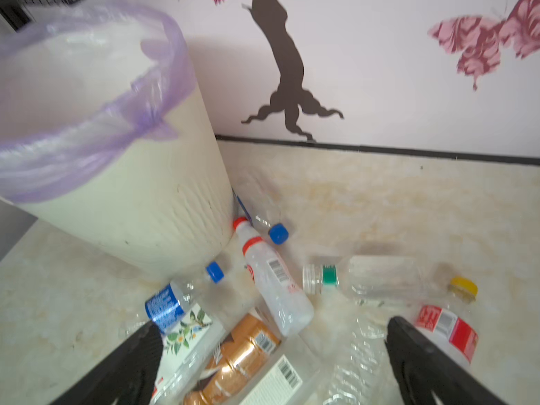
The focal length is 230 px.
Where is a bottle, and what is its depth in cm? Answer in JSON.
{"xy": [290, 307], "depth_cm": 31.1}
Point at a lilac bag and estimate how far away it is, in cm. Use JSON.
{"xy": [59, 94], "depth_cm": 34.1}
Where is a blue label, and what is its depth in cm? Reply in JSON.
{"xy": [166, 313], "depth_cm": 33.3}
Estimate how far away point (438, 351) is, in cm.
7.1
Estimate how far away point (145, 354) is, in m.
0.084
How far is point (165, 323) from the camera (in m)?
0.332
